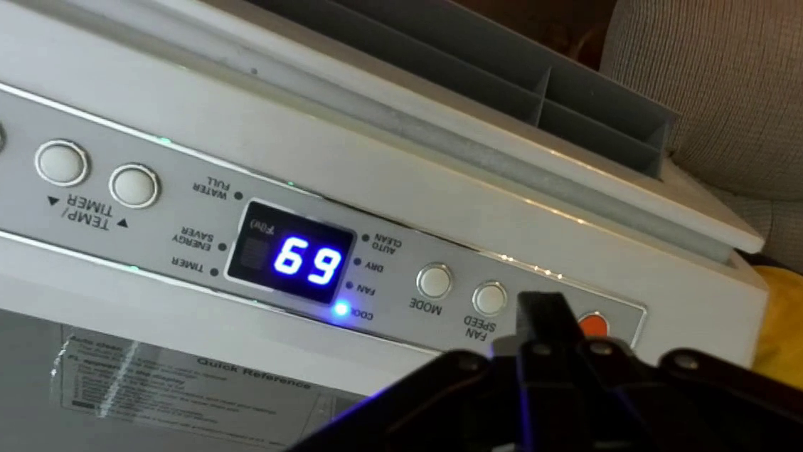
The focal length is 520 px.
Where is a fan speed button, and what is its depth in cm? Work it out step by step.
Pixel: (489, 298)
Opposite edges: (477, 311), (502, 286)
Apparent span = sqrt((502 - 477)^2 + (311 - 286)^2) = 35 px
True span: about 1.5 cm
Distance from the camera = focal length * true span / apparent span = 520 * 1.5 / 35 = 22.3 cm
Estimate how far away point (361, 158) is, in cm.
19.9
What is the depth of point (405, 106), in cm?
20.6
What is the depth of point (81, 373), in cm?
23.0
